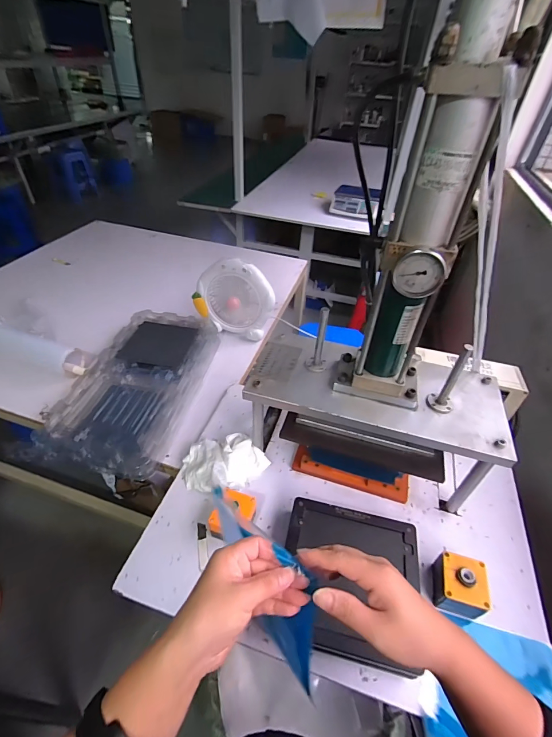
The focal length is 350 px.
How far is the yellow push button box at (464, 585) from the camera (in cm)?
62.1
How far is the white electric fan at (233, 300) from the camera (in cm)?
109.0
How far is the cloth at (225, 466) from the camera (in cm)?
78.4
